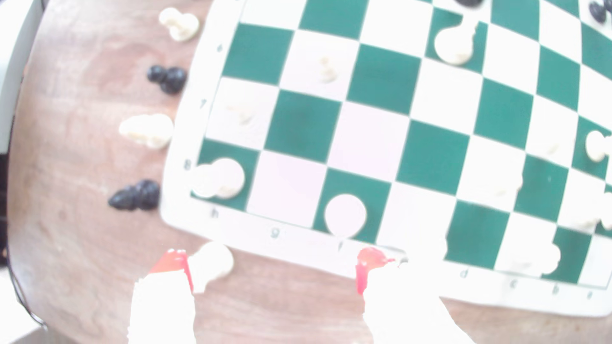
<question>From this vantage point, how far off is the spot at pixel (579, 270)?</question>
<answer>About 21.4cm.</answer>
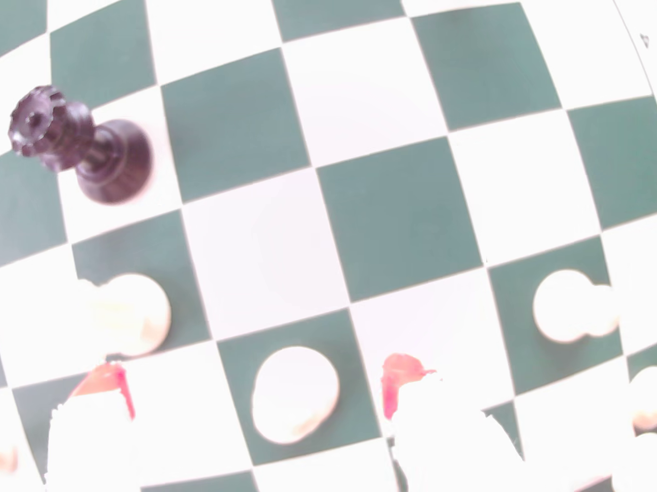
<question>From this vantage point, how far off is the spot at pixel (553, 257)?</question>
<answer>About 14.6cm.</answer>
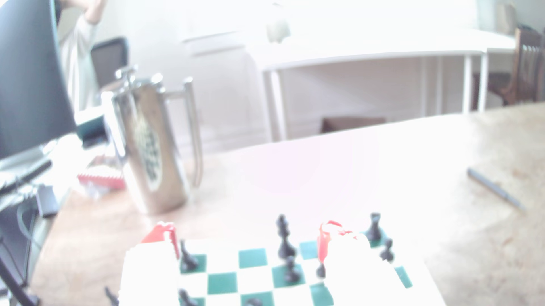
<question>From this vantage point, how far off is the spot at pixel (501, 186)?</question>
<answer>About 40.8cm.</answer>
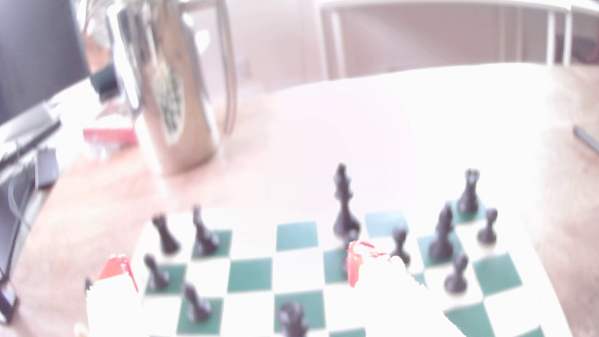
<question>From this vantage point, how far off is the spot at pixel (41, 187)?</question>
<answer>About 39.5cm.</answer>
